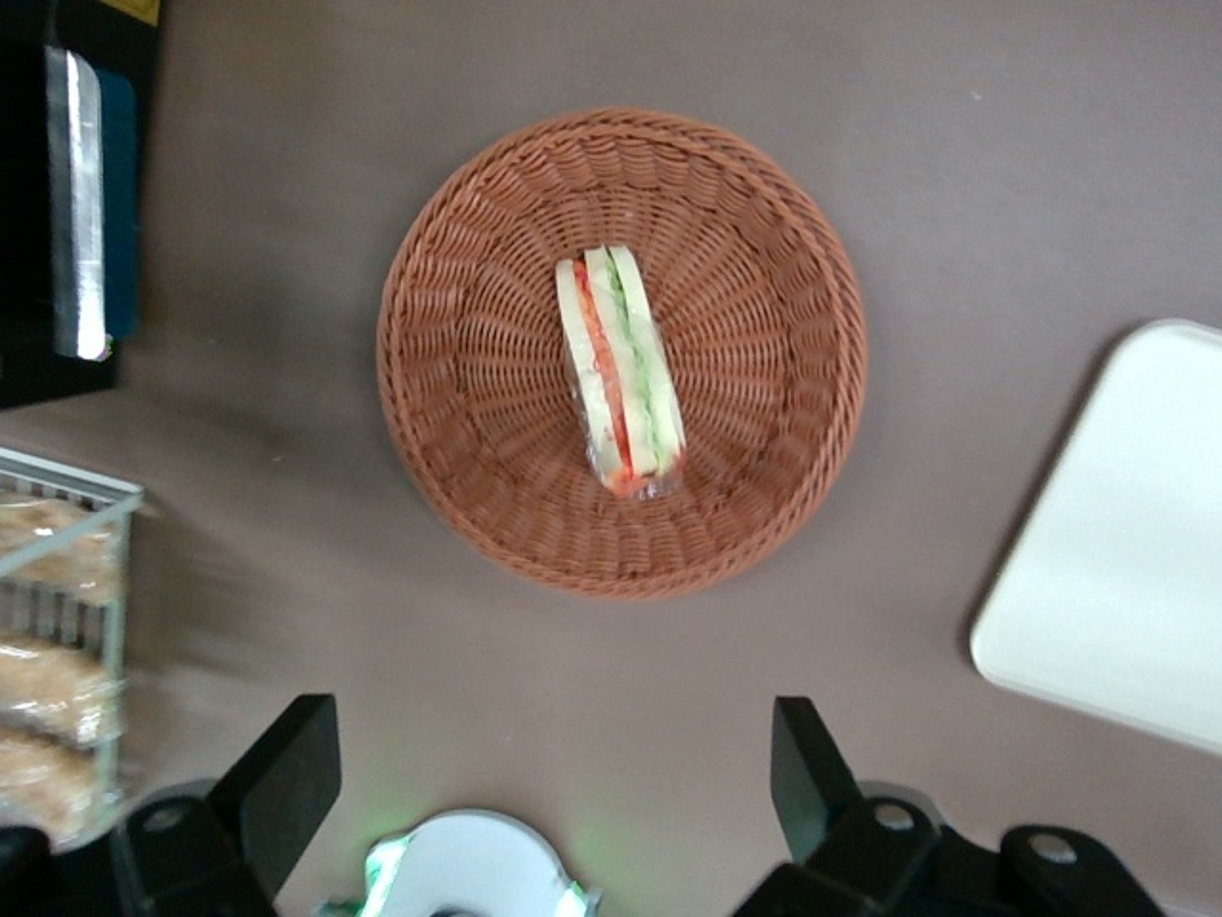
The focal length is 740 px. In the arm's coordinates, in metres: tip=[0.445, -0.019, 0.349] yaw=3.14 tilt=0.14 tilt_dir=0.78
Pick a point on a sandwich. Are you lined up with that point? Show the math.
Sandwich: pixel (619, 371)
Going straight down, the gripper lands at: (635, 451)
Offset right in the image ≈ -0.010 m
Offset up in the image ≈ 0.037 m
Image right, in the arm's axes = (cos(yaw), sin(yaw)) = (cos(3.14), sin(3.14)) = (-1.000, 0.002)
Image up, in the arm's axes = (-sin(yaw), cos(yaw)) = (-0.002, -1.000)
Move = offset right × image right + offset up × image up = -0.010 × (-1.000, 0.002) + 0.037 × (-0.002, -1.000) = (0.010, -0.037) m
New position = tip + move = (0.445, -0.019) + (0.010, -0.037) = (0.455, -0.056) m
Length of the move = √(0.010² + (-0.037)²) = 0.038 m
Lined up (within 0.02 m)? 0.038 ≥ 0.02, so no
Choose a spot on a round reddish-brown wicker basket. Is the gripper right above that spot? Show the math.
Round reddish-brown wicker basket: pixel (461, 461)
Going straight down, the gripper lands at: (635, 451)
Offset right in the image ≈ -0.124 m
Offset up in the image ≈ -0.032 m
Image right, in the arm's axes = (cos(yaw), sin(yaw)) = (cos(3.14), sin(3.14)) = (-1.000, 0.002)
Image up, in the arm's axes = (-sin(yaw), cos(yaw)) = (-0.002, -1.000)
Move = offset right × image right + offset up × image up = -0.124 × (-1.000, 0.002) + (-0.032) × (-0.002, -1.000) = (0.124, 0.032) m
New position = tip + move = (0.445, -0.019) + (0.124, 0.032) = (0.569, 0.013) m
Length of the move = √(0.124² + 0.032²) = 0.128 m
Lined up (within 0.02 m)? 0.128 ≥ 0.02, so no
